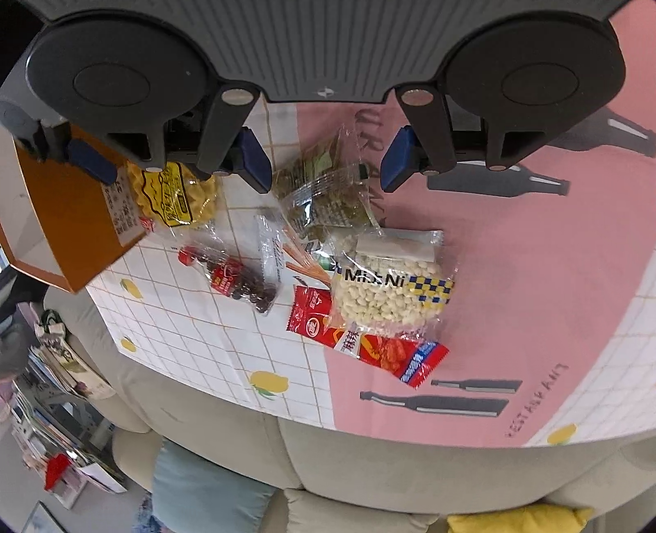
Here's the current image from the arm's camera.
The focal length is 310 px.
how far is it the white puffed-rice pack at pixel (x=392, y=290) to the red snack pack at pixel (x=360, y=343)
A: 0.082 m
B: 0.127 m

A

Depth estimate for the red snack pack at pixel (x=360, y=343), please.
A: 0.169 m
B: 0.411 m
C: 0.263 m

C

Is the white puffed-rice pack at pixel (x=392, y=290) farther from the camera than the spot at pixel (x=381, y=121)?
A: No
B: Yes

B

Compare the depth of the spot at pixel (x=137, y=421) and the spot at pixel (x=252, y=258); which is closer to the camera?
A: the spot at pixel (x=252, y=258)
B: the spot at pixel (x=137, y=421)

A

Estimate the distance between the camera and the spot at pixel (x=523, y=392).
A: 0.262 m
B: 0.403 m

A

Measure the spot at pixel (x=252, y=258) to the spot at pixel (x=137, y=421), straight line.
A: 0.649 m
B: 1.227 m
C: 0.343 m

B

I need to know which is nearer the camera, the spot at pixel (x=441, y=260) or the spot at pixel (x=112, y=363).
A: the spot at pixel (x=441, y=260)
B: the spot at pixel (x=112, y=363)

A

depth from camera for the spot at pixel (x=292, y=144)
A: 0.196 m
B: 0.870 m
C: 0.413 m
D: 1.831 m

A

